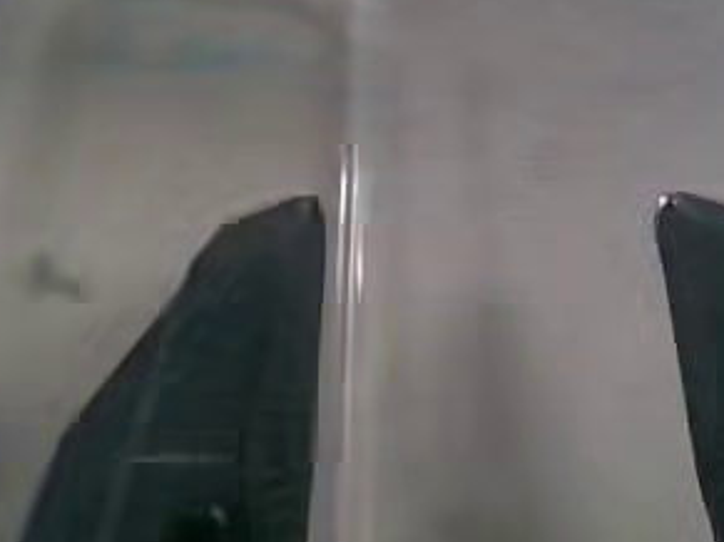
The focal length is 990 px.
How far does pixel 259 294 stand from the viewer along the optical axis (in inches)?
3.36

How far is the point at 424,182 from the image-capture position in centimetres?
12.7

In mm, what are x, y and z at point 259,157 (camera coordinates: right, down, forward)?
(-13, -15, 126)

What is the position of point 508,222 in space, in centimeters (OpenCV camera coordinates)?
(1.9, -0.6, 12.6)

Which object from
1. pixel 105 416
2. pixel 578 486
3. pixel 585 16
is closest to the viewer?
pixel 105 416

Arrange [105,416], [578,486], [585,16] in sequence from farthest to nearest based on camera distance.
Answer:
[585,16] → [578,486] → [105,416]

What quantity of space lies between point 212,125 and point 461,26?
41 millimetres

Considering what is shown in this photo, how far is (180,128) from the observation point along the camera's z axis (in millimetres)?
128

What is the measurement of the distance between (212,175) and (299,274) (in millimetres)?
35

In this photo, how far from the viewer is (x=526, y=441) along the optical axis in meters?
0.11

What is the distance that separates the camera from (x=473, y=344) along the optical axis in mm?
116

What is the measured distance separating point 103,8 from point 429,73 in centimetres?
4.7

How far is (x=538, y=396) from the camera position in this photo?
0.11 metres

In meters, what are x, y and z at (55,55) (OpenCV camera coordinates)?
(-0.041, -0.029, 0.132)

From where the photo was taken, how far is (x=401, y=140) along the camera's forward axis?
0.13m

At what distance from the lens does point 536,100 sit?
0.14 meters

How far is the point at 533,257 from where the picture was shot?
0.12m

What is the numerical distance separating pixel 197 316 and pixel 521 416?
4.6cm

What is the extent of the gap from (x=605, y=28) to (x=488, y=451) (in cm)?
7.2

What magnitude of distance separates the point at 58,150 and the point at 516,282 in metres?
0.06

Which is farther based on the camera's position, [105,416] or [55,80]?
[55,80]

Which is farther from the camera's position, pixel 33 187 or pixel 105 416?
pixel 33 187

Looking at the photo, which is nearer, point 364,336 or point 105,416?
point 105,416
